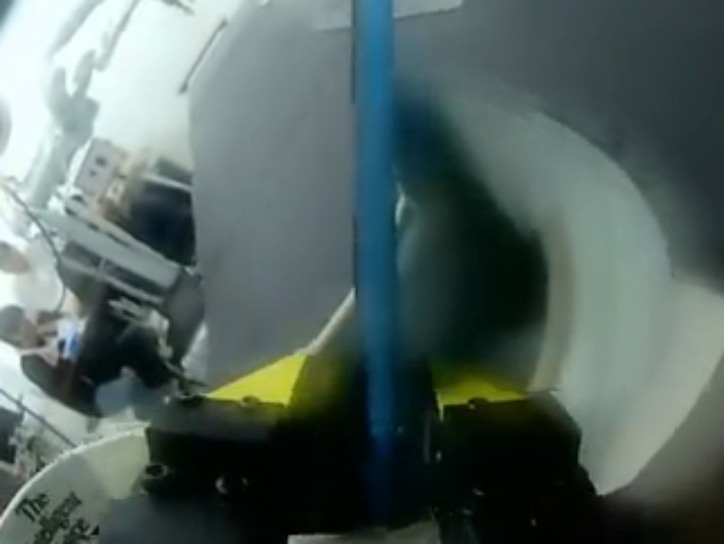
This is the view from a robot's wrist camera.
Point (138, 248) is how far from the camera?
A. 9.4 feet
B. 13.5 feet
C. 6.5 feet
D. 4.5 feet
C.

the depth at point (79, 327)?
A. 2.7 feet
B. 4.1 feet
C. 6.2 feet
C.

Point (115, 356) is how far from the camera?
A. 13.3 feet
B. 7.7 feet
B.

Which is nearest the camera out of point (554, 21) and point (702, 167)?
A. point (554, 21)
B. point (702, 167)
B.

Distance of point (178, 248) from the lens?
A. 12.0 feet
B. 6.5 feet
A.

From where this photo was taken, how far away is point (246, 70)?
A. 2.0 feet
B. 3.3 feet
B.

